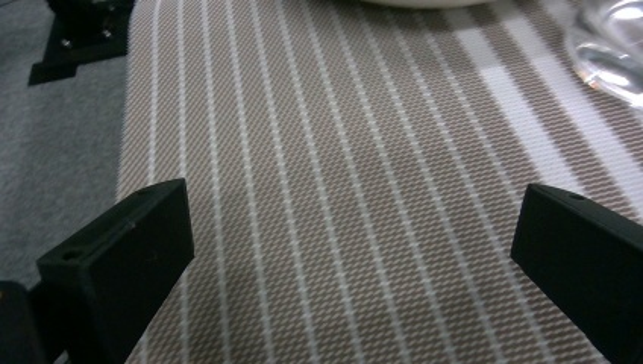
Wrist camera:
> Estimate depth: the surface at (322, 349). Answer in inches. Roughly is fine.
~4 inches
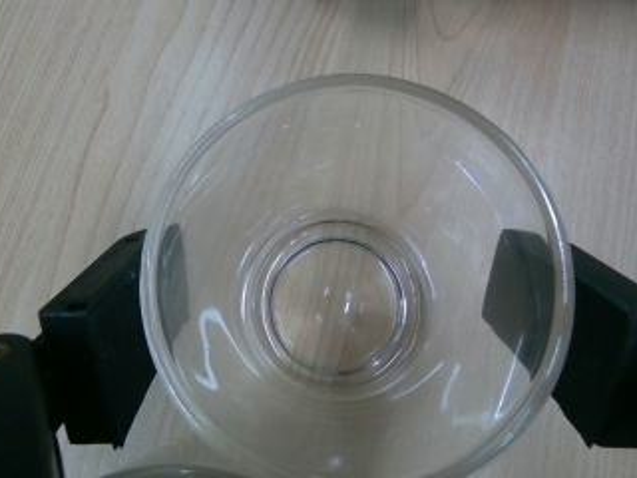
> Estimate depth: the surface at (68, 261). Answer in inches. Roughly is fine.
~6 inches
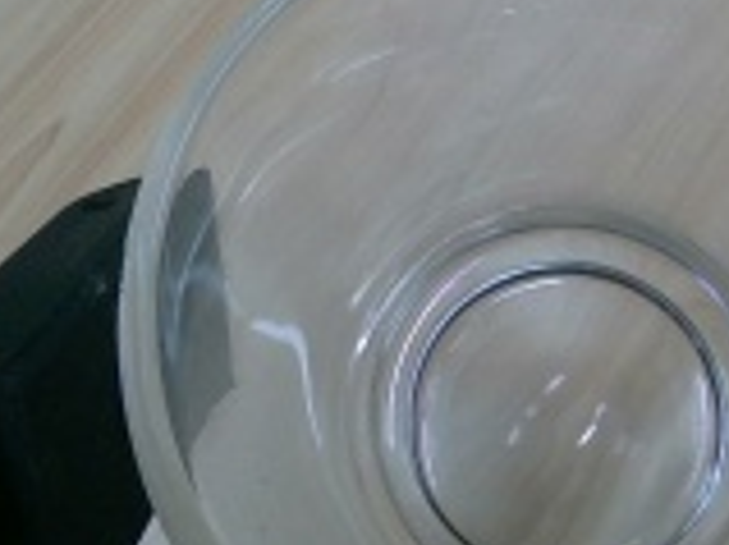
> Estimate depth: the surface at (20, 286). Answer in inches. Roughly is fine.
~3 inches
